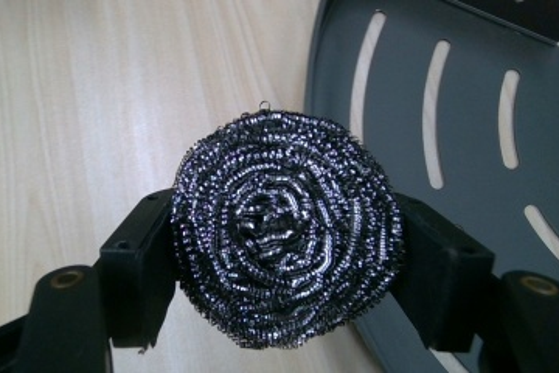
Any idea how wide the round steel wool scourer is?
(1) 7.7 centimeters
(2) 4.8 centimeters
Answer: (2) 4.8 centimeters
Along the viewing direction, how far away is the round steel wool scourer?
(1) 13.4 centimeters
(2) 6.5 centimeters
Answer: (2) 6.5 centimeters
